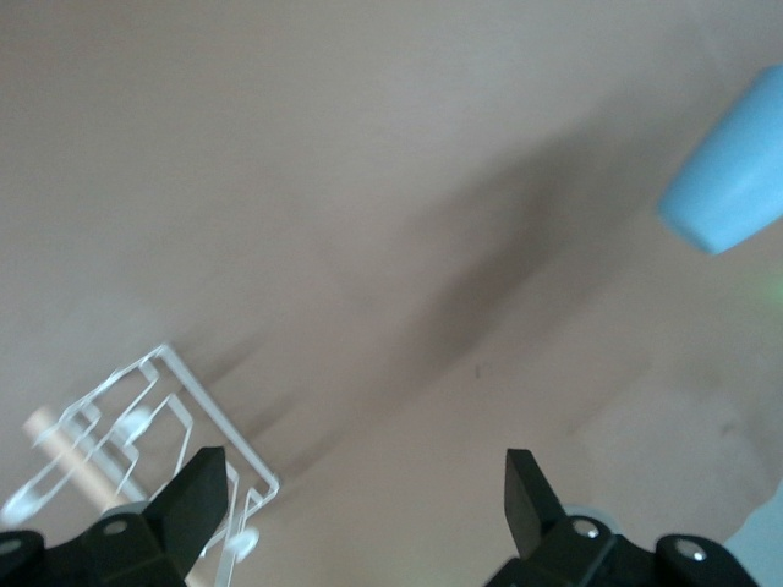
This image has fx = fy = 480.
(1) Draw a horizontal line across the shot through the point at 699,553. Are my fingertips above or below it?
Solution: above
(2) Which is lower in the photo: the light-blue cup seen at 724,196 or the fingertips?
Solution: the fingertips
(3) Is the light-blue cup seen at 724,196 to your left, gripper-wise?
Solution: no
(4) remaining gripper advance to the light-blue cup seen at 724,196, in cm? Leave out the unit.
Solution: 23.8
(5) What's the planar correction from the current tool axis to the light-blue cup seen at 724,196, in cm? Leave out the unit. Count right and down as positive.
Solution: [28.3, -12.7]
